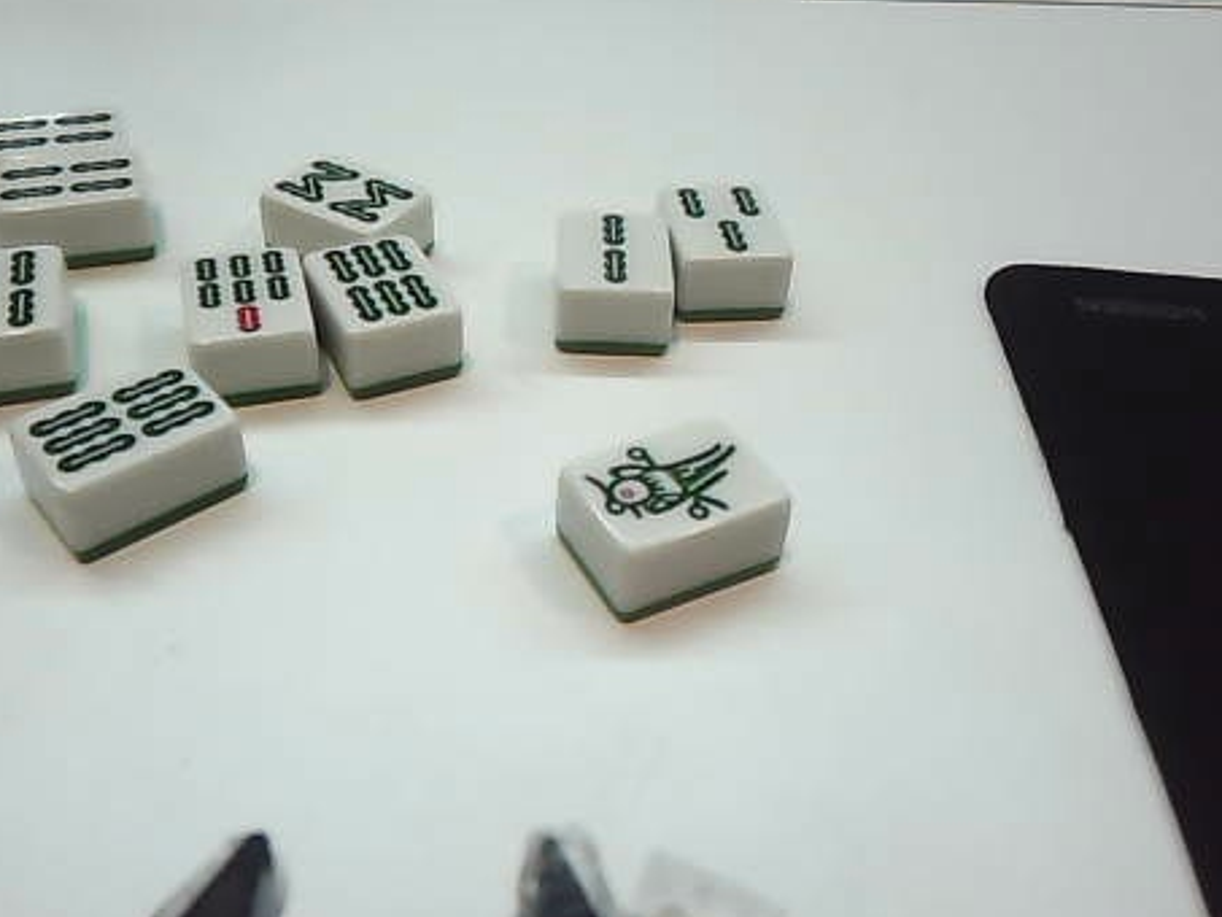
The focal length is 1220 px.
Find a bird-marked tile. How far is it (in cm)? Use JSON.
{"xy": [675, 513], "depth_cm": 26.2}
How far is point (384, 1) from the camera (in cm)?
55.6
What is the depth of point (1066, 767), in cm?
23.9
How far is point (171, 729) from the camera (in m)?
0.242
